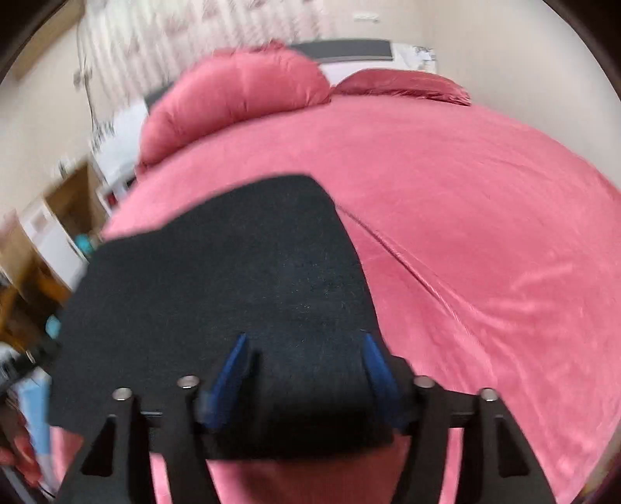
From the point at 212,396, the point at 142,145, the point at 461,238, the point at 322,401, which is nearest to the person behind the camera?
the point at 212,396

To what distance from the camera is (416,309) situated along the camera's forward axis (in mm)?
177

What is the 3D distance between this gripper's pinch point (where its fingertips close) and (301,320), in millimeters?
12

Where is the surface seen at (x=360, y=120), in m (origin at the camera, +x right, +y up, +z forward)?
(0.156, 0.416, 0.563)

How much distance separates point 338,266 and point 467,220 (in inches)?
7.56

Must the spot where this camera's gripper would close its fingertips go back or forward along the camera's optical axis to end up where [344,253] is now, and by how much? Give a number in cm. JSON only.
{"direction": "forward", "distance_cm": 3.6}

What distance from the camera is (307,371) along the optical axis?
11.8 cm

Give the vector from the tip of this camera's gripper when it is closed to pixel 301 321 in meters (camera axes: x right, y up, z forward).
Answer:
(-0.003, 0.005, 0.010)

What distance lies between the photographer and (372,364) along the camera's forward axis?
0.301 ft

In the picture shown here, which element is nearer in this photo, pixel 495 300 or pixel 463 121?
pixel 495 300

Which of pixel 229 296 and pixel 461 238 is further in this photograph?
pixel 461 238

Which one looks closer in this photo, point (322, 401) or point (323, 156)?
point (322, 401)

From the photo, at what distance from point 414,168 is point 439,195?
8.4cm

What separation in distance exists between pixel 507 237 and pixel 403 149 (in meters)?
0.268

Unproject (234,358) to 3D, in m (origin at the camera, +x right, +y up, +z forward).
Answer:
(-0.030, -0.038, 0.092)

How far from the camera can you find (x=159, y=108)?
2.255ft

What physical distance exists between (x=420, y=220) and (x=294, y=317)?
0.192 m

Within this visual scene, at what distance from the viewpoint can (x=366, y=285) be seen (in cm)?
15.2

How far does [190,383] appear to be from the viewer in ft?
0.233

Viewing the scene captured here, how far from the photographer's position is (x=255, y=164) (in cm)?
46.1

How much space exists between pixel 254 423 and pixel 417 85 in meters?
1.414

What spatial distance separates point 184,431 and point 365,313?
11.5 centimetres

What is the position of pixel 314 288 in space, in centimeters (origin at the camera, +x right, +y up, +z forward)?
(0.6, -1.3, 15.2)

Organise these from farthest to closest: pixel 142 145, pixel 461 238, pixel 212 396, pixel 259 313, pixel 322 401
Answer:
pixel 142 145, pixel 461 238, pixel 259 313, pixel 322 401, pixel 212 396

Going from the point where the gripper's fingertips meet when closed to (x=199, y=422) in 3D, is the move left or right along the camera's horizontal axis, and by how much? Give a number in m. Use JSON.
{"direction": "left", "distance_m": 0.034}

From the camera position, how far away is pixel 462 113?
57.7 cm

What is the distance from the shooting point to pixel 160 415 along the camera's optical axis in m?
0.056
